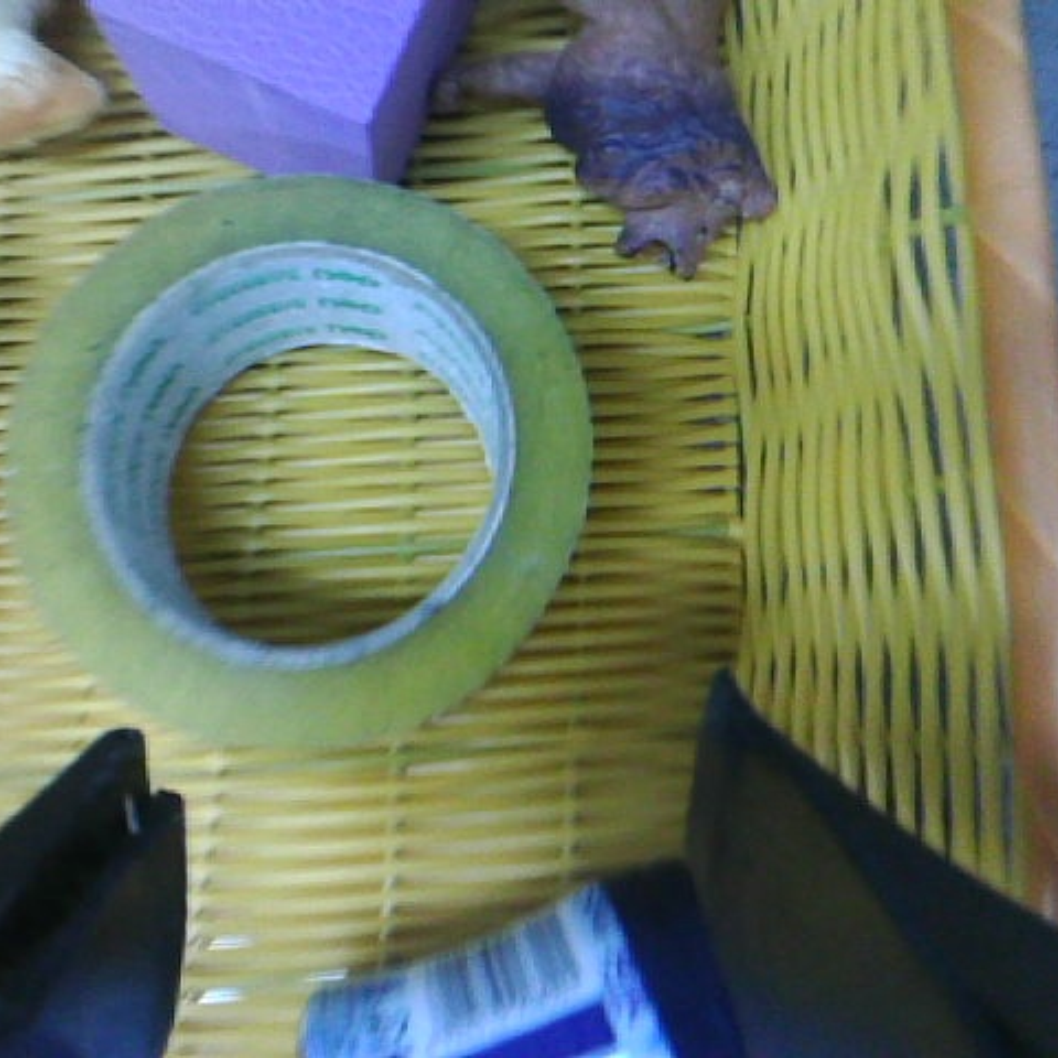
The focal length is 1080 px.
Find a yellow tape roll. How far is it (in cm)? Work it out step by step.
Pixel: (261, 270)
Endpoints: (12, 460), (589, 460)
Span in the image = 589 - 12 = 577 px
Real span ≈ 10.9 cm
Depth = focal length * real span / span in the image = 1080 * 10.9 / 577 = 20.4 cm
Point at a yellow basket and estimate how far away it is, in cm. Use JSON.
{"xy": [834, 494], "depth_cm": 22.1}
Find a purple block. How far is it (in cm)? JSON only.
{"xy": [289, 87], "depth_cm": 21.0}
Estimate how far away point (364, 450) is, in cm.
26.0
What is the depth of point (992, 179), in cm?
19.4
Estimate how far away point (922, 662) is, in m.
0.20
